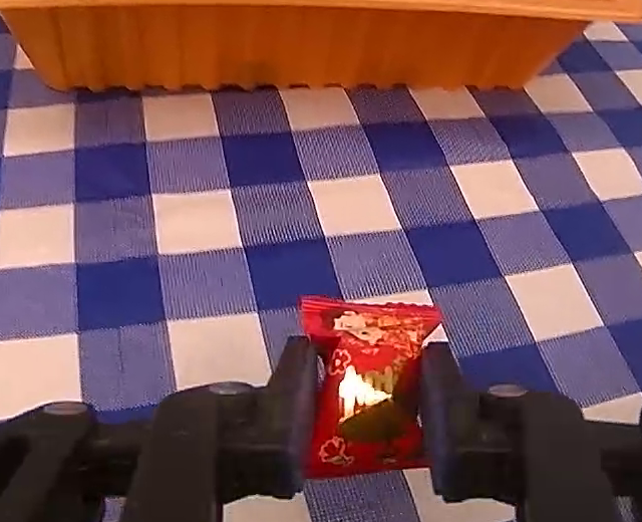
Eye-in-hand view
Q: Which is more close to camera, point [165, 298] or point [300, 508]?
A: point [300, 508]
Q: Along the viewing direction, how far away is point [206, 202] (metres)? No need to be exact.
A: 0.26 metres
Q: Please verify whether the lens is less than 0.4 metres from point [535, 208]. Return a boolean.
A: true
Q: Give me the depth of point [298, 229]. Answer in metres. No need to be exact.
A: 0.25 metres
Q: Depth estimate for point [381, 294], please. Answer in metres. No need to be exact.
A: 0.24 metres
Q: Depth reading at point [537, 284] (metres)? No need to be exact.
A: 0.25 metres
